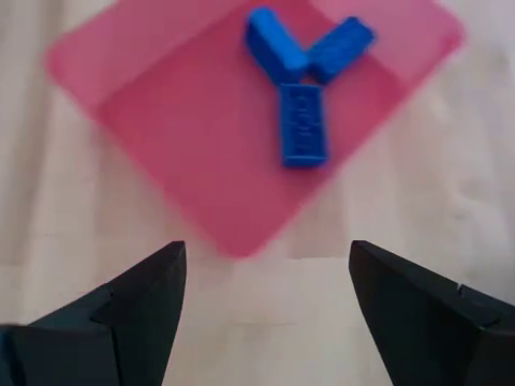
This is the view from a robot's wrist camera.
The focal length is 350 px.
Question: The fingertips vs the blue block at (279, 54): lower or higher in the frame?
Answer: Lower

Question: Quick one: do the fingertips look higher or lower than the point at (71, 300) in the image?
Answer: Higher

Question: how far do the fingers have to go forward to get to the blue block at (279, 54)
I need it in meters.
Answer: 0.198

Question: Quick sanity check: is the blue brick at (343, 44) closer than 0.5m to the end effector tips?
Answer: Yes

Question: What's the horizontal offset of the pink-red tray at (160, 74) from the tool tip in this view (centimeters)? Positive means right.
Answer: -7.4

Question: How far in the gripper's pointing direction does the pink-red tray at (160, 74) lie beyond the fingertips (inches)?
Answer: 8.5

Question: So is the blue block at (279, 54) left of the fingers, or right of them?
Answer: right

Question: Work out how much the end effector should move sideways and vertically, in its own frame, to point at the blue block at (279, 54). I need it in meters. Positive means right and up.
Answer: [0.024, 0.064]

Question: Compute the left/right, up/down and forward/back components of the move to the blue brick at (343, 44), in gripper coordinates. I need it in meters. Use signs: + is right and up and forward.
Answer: [0.083, 0.073, 0.228]

